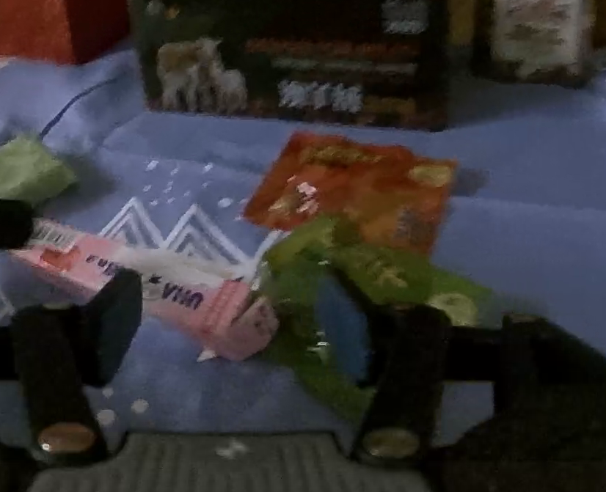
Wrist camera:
the blue cloth at pixel (574,268) range from camera = 0.208 m
more distant: point (417,69) or point (323,402) = point (417,69)
sensor-to-point (69,165) distance = 0.290 m
